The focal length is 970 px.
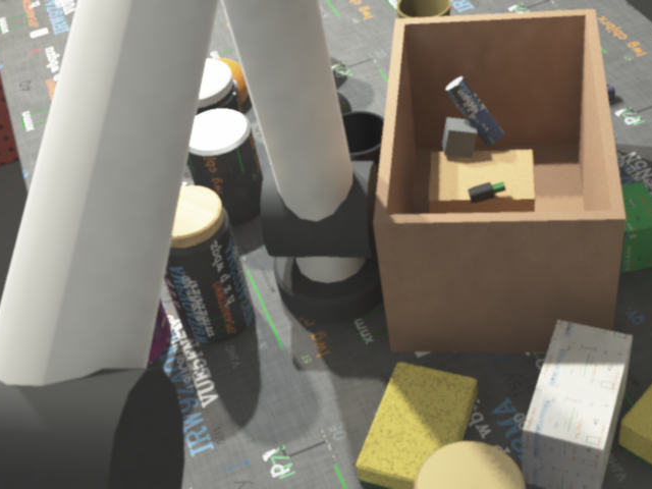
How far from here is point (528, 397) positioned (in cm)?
86.0

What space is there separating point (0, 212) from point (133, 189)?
1764 mm

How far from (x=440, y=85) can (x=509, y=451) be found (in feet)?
1.353

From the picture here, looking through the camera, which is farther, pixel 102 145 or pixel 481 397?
pixel 481 397

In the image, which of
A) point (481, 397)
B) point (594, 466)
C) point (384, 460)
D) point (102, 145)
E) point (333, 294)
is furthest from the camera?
point (333, 294)

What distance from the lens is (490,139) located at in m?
0.947

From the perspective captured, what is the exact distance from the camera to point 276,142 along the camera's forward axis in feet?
2.629

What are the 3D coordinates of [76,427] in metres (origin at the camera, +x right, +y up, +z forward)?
(-0.099, -0.073, 0.388)

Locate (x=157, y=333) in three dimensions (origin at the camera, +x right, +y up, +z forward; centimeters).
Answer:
(-16.1, -8.5, 93.1)

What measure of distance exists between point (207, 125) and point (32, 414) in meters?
0.651

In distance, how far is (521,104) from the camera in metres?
1.051

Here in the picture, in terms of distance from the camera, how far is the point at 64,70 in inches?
18.57

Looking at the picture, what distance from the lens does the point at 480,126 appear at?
3.095ft

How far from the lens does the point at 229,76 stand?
1.090 metres

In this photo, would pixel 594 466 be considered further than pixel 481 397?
No

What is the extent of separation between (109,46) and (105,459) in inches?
7.76

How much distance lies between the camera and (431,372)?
858 millimetres
